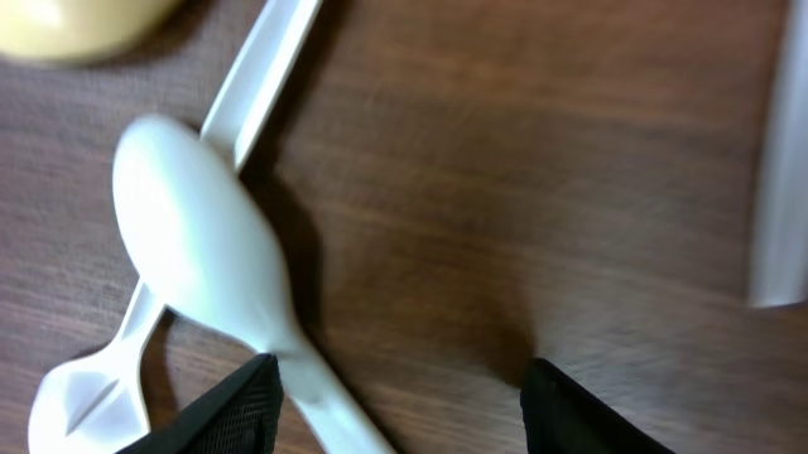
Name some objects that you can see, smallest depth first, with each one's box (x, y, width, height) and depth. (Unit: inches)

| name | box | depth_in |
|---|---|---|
| white plastic strip | [201, 0, 120, 170] | 3.3 |
| white plastic spoon | [112, 116, 282, 338] | 3.3 |
| white plastic strip | [750, 0, 58, 306] | 3.4 |
| white plastic spoon | [28, 0, 293, 454] | 4.1 |

